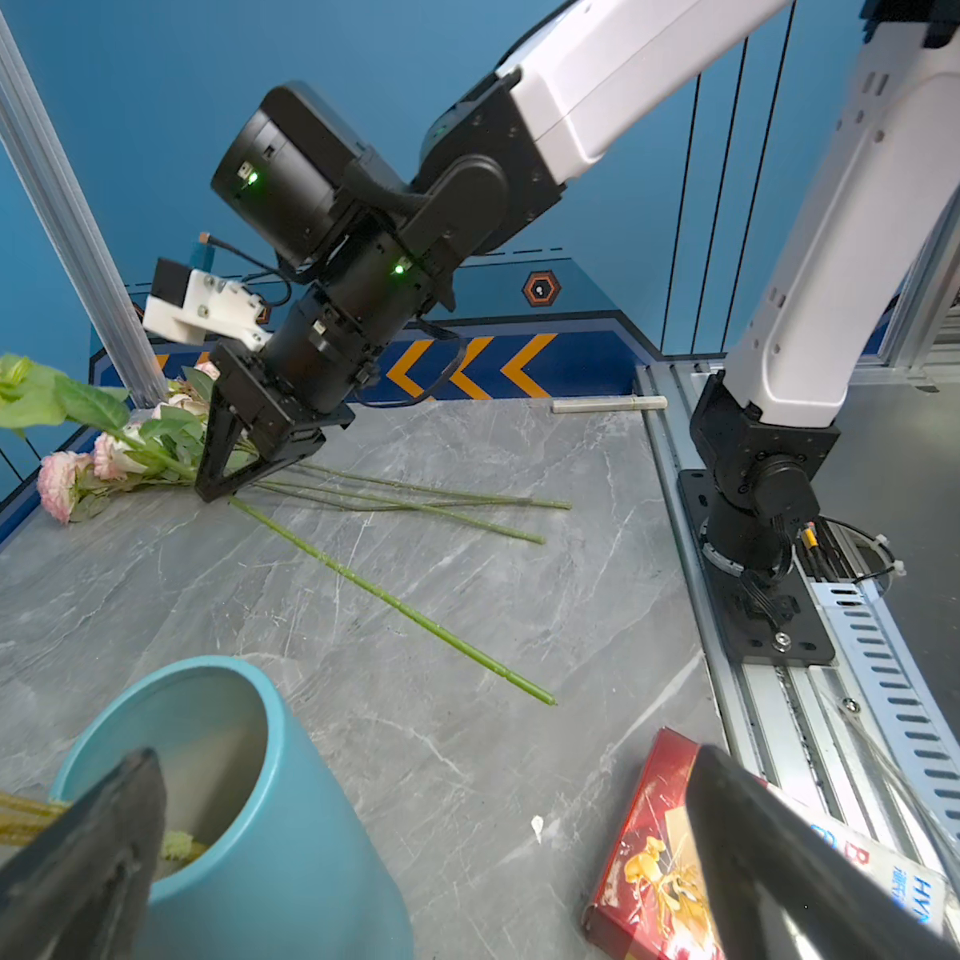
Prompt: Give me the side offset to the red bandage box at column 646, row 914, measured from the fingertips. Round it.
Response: right by 4 inches

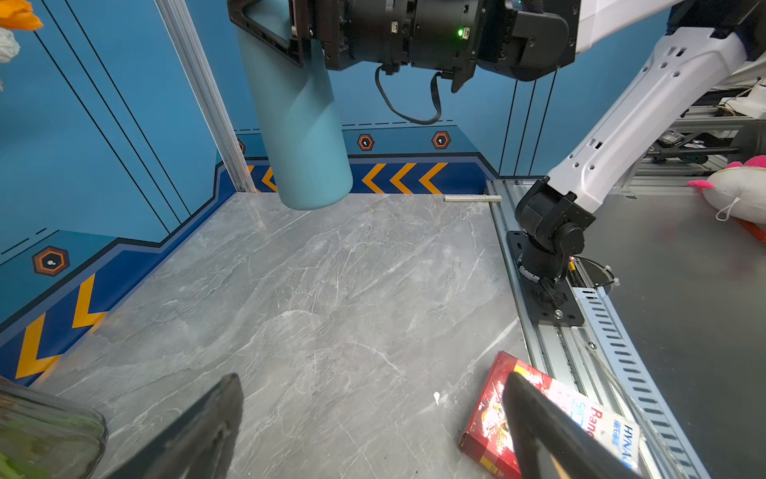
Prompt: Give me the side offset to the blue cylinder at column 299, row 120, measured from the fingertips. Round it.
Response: left by 3 inches

